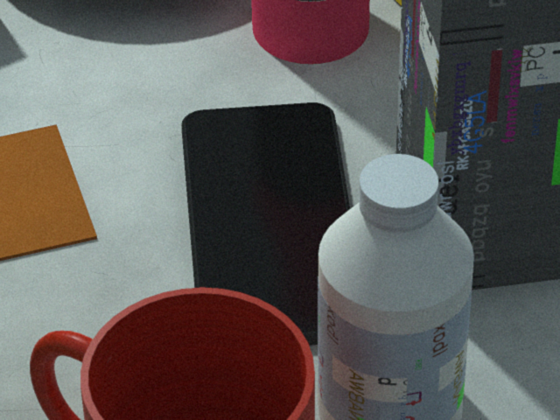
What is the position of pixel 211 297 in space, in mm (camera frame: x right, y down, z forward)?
(-26, 34, 810)

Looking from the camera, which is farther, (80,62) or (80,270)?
(80,62)

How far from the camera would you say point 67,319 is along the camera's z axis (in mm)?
931

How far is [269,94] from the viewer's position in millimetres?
1039

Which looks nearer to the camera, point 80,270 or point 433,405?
point 433,405

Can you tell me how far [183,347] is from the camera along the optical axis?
82.9cm

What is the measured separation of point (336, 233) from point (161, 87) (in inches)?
9.66

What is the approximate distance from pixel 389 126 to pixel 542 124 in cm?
15.5

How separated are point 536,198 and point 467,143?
1.94 inches

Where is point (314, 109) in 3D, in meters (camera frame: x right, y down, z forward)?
(0.017, -0.049, 1.018)

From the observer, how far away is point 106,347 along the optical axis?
0.80 metres

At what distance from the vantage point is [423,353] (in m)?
0.83

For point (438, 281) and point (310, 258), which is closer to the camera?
point (438, 281)

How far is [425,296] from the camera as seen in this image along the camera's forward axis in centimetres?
80.7

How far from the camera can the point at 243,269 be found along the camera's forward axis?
941 millimetres

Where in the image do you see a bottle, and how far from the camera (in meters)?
(394, 301), 0.806 meters

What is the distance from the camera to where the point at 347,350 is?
832 millimetres

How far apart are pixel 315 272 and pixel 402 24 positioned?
11.7cm
